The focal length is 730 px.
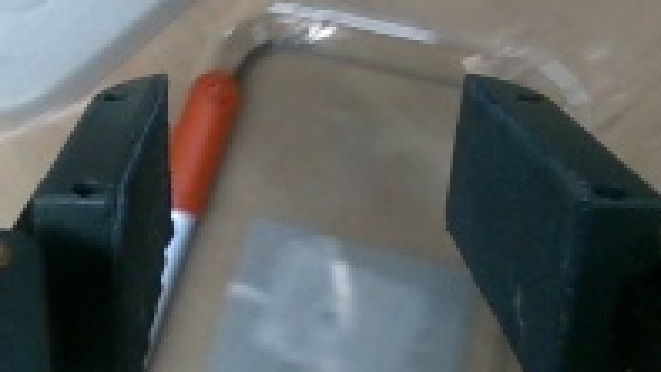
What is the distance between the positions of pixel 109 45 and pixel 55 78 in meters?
0.022

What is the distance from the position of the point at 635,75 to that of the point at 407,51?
71mm

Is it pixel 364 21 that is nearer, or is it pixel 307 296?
pixel 307 296

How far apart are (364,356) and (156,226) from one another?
14.4 centimetres

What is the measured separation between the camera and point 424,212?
0.234 m

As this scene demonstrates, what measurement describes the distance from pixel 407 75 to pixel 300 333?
9.0 centimetres

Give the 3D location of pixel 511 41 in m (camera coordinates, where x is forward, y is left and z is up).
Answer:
(0.246, -0.059, 0.048)

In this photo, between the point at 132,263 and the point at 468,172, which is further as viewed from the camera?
the point at 468,172

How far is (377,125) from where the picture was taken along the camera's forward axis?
242mm

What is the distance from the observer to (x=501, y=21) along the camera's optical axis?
248mm

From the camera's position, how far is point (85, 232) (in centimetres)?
7.3

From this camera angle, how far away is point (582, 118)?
23.9 cm

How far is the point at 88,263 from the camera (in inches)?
2.90

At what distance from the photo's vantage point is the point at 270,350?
0.227 metres

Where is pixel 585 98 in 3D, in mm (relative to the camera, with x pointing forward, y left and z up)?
(241, -80, 28)

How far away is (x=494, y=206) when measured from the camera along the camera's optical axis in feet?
0.311
